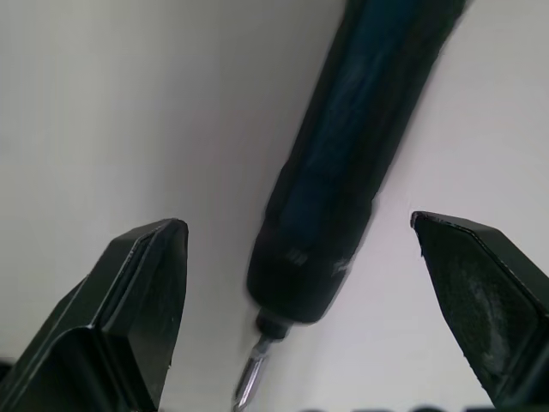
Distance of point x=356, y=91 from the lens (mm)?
111 mm
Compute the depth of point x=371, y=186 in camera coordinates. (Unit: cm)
12.4 cm
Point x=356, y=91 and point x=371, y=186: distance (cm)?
3.4 cm
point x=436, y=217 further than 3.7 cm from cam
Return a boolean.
True
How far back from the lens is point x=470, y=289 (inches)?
3.0 in
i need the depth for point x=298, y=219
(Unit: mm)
119 mm
